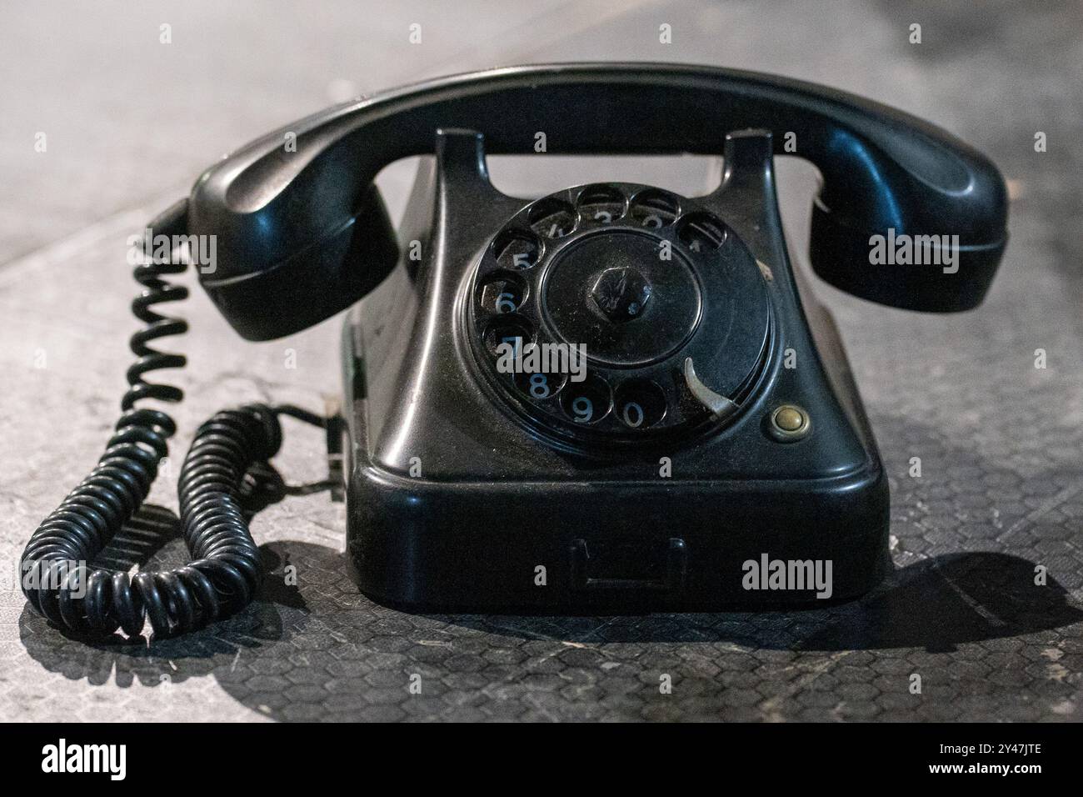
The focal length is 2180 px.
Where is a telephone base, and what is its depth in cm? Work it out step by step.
Location: (616, 544)
Opposite edges: (346, 544), (884, 544)
Span in pixels = 884 - 346 = 538 px
True span ≈ 15.4 cm
Distance = focal length * true span / span in pixels = 2180 * 15.4 / 538 = 62.4 cm
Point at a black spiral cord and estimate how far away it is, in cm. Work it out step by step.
Location: (130, 480)
Opposite edges: (127, 634), (185, 201)
Span in pixels = sqrt((185 - 127)^2 + (634 - 201)^2) = 437 px
True span ≈ 13.2 cm
Distance = focal length * true span / span in pixels = 2180 * 13.2 / 437 = 65.8 cm
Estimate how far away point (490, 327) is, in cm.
64.3
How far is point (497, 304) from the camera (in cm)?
64.6
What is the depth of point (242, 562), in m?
0.632
